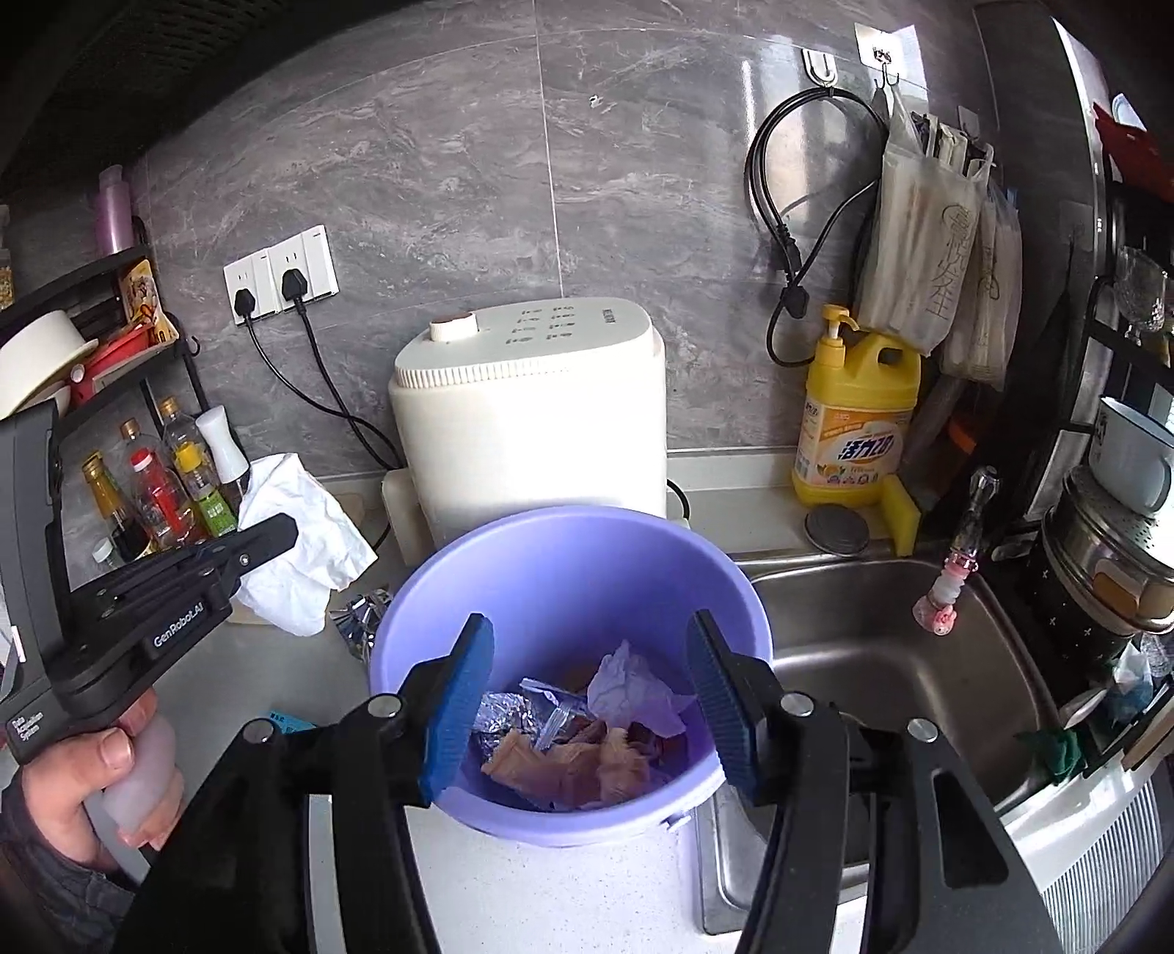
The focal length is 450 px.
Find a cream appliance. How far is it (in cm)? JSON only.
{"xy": [529, 419], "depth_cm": 26.3}
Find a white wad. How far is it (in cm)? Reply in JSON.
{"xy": [632, 687], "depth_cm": 27.2}
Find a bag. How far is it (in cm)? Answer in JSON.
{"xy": [298, 544], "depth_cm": 17.8}
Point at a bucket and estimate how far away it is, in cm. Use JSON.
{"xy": [573, 558], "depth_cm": 28.5}
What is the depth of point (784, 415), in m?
0.50
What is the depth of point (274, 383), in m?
0.48
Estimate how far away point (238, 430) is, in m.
0.52
